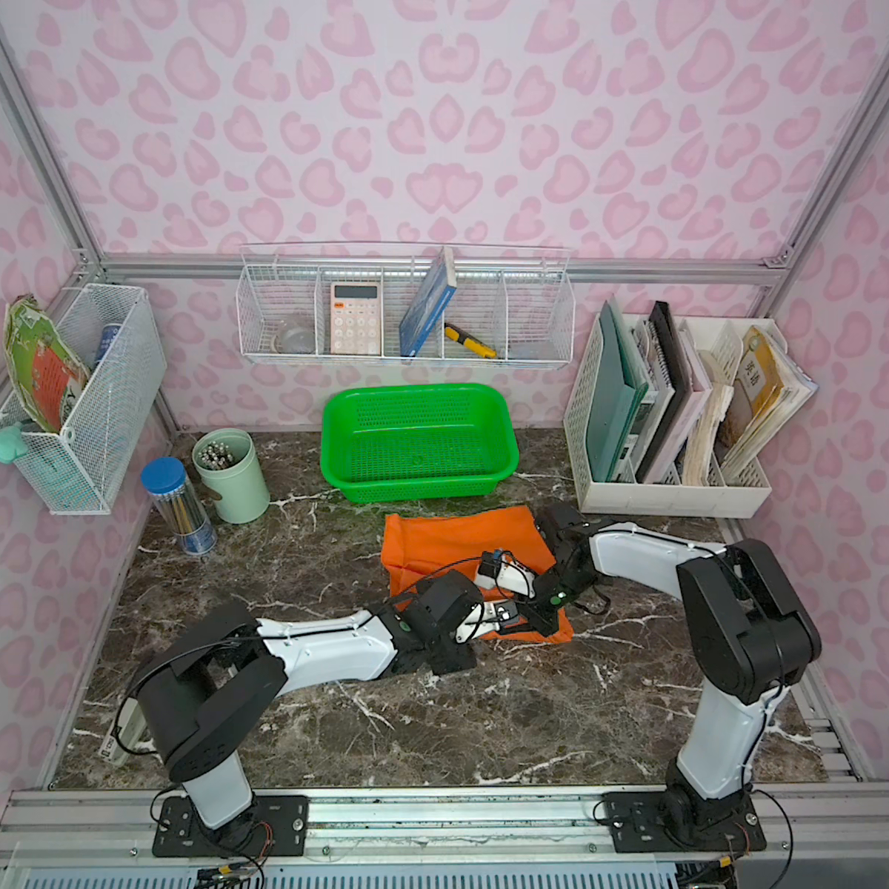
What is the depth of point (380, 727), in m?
0.83
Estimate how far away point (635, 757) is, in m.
0.81
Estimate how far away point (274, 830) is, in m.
0.74
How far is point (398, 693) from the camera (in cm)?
86.8
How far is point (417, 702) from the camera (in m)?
0.86
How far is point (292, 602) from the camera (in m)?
0.96
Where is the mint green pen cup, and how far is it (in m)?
(227, 455), 0.956 m
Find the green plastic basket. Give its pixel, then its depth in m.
(390, 442), 1.208 m
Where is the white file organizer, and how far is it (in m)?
(635, 413), 0.883 m
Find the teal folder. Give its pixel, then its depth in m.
(618, 398), 0.882 m
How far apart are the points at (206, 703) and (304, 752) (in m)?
0.42
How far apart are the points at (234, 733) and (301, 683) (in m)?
0.08
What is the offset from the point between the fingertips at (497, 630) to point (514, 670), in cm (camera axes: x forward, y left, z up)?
-1.7, -2.4, -5.9
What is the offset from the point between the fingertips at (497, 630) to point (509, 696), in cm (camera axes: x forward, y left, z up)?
-4.4, -1.1, -9.0
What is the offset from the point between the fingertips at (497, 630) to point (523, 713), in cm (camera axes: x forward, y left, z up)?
-6.0, -3.0, -11.1
